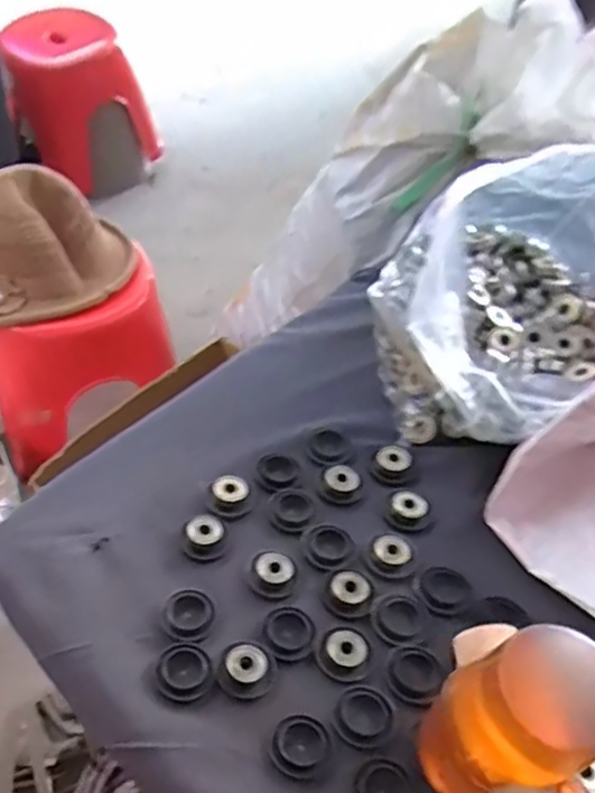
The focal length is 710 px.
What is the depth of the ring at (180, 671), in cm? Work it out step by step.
Endpoints: (184, 643), (184, 705)
Real span ≈ 3.4 cm
Span in the image = 705 - 643 = 62 px
Distance from the camera = focal length × real span / span in the image = 710 × 3.4 / 62 = 38.9 cm
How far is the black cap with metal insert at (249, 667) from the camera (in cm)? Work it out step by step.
Endpoints: (245, 642), (245, 700)
Real span ≈ 3.3 cm
Span in the image = 700 - 642 = 58 px
Distance from the camera = focal length × real span / span in the image = 710 × 3.3 / 58 = 40.4 cm
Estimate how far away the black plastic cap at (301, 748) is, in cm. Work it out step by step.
Endpoints: (300, 715), (300, 780)
Real span ≈ 3.4 cm
Span in the image = 780 - 715 = 65 px
Distance from the camera = focal length × real span / span in the image = 710 × 3.4 / 65 = 37.1 cm
